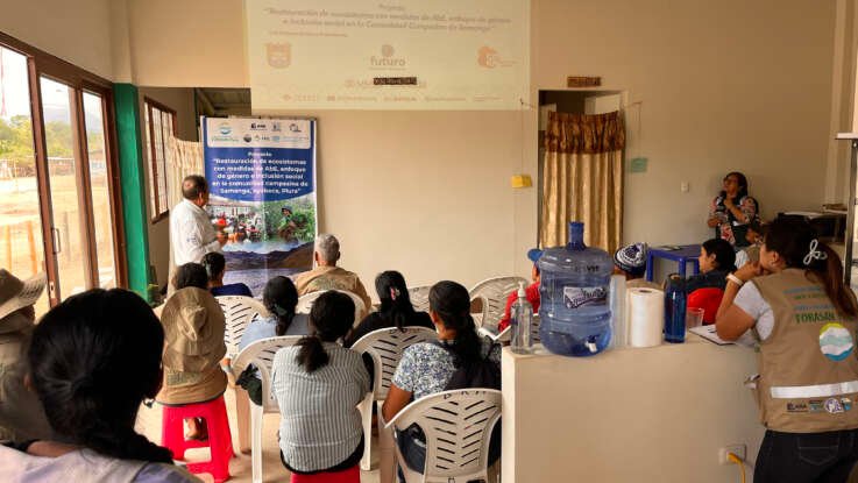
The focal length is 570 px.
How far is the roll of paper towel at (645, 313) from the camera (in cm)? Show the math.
Edges: (645, 287), (645, 347)
Physical size ~ 19.6 cm
Apparent size = 347 - 287 = 60 px
Distance = focal length * physical size / apparent size = 570 * 19.6 / 60 = 186.2 cm
